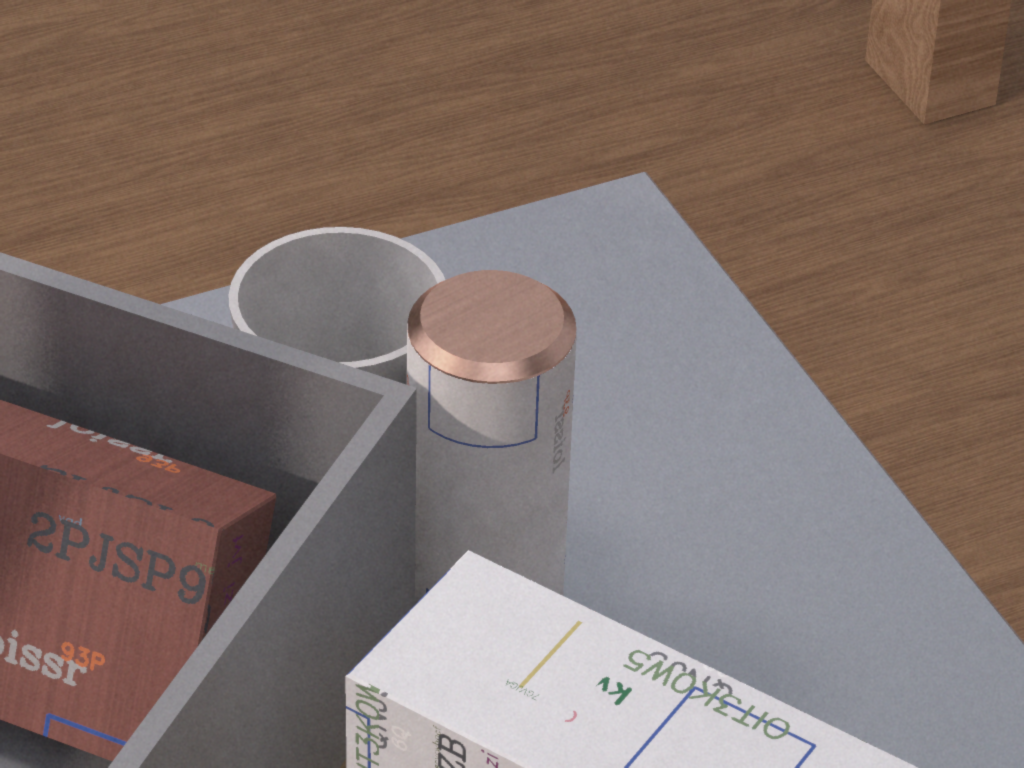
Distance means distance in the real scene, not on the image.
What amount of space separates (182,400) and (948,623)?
272 mm

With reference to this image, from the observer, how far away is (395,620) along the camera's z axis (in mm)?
1084

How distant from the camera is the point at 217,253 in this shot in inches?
91.96

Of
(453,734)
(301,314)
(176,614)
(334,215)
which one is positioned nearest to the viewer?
(453,734)

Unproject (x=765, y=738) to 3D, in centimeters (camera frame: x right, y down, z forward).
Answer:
(6.7, 9.4, 88.2)

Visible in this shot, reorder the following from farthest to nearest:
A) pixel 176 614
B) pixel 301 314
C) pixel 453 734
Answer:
pixel 301 314 > pixel 176 614 > pixel 453 734

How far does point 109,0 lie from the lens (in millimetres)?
2562

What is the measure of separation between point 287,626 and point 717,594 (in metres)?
0.20

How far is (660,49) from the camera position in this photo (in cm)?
253.2

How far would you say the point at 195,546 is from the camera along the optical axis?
102.0cm

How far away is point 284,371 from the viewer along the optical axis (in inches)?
41.12

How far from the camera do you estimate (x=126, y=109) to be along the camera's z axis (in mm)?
2458

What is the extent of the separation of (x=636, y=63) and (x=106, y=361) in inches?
58.12

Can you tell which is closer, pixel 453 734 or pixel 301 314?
pixel 453 734

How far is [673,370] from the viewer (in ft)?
4.03

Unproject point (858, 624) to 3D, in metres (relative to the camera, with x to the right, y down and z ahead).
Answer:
(0.118, 0.082, 1.131)

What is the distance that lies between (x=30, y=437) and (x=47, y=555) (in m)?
0.04

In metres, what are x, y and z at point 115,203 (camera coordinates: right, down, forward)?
(-0.283, -0.129, 2.375)

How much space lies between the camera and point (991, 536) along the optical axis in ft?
7.02

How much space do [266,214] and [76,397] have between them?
4.203 ft

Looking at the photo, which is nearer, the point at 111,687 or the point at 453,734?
the point at 453,734

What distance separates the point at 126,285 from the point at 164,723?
1.40m
